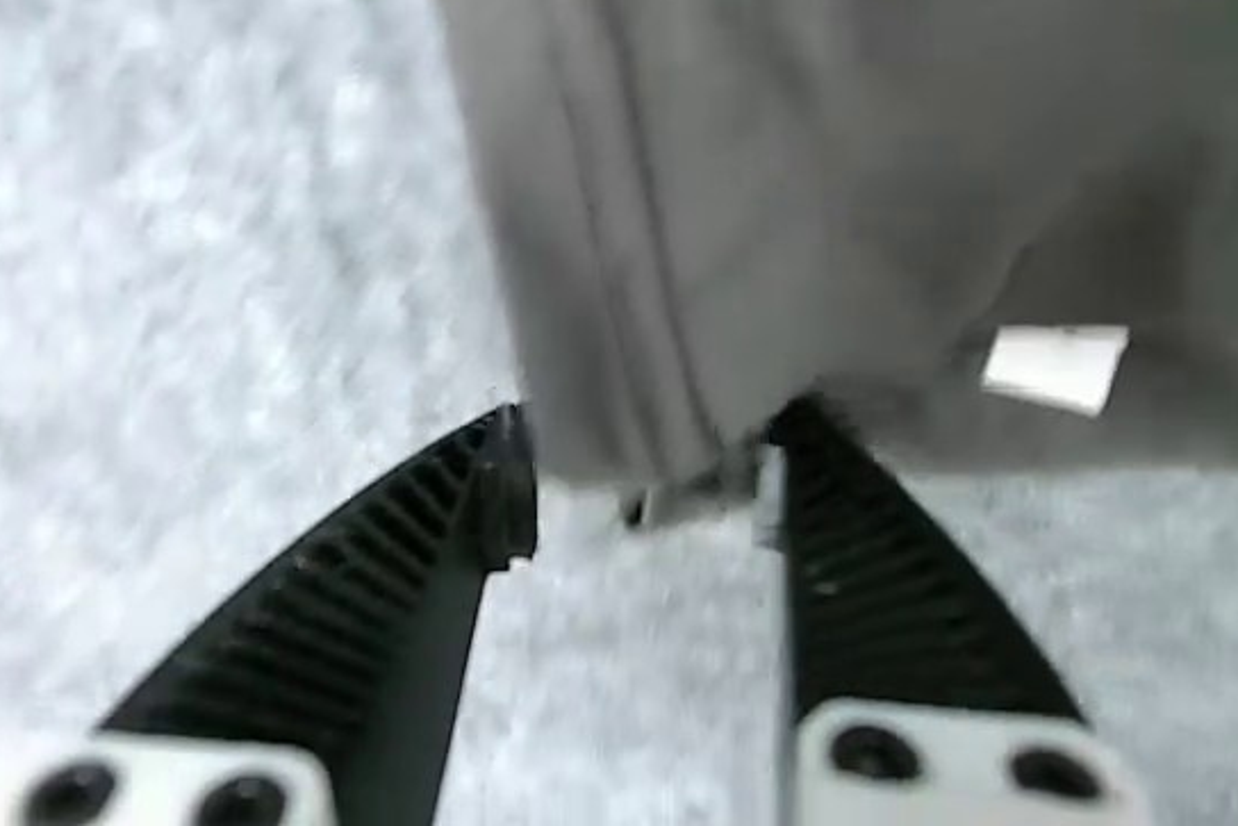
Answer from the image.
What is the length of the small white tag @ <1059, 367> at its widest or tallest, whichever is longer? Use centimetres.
1.5 centimeters
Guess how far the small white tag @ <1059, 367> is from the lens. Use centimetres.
12.9 centimeters
